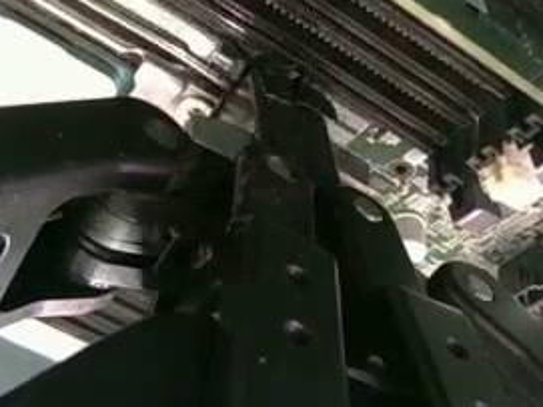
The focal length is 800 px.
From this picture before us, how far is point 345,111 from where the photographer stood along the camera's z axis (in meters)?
0.16

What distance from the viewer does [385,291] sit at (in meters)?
0.10

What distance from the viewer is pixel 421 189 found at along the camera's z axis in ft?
0.57

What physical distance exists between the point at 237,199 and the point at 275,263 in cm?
1.8

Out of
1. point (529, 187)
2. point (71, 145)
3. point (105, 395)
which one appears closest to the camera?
point (105, 395)

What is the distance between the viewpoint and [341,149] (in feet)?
0.55

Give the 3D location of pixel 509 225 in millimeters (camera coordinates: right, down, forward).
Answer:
(52, 5, 180)

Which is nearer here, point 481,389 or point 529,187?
point 481,389

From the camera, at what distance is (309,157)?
13.0 centimetres

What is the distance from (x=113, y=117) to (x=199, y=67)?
0.171 feet

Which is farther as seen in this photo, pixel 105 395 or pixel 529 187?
pixel 529 187

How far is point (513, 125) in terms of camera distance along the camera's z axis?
14.2 centimetres

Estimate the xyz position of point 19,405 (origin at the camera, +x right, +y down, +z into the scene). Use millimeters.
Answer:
(-21, 17, 67)

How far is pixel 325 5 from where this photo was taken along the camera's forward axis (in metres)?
0.14

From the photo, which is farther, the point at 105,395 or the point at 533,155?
the point at 533,155

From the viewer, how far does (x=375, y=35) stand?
14.2 centimetres

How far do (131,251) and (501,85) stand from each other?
0.08 metres

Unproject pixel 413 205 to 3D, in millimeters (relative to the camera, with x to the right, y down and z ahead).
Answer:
(31, 0, 179)

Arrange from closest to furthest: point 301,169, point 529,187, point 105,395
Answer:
point 105,395, point 301,169, point 529,187

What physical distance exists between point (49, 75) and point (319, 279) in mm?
85

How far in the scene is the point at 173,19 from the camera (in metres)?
0.15

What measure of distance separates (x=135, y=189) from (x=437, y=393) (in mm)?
46

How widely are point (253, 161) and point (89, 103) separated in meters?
0.03
